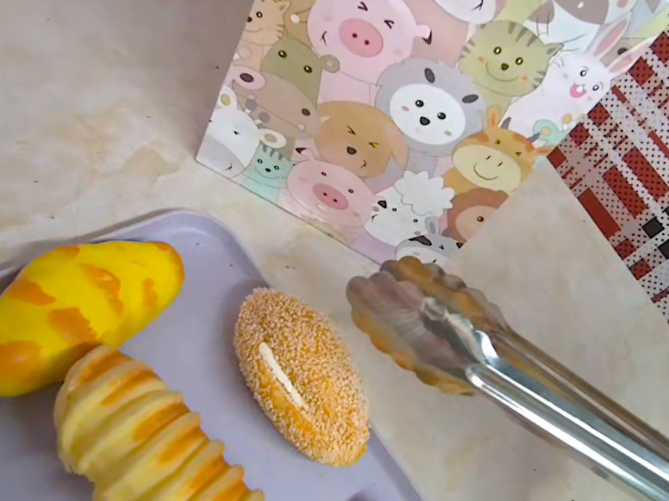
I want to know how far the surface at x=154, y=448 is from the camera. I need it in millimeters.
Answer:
261 millimeters
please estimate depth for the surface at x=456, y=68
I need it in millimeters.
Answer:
345 millimeters
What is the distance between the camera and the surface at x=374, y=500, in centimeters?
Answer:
35.9 centimeters
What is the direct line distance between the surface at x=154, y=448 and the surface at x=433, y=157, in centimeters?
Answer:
24.2 centimeters
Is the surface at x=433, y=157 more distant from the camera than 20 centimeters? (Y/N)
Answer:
Y
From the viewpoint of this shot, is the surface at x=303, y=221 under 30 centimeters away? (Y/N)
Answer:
N
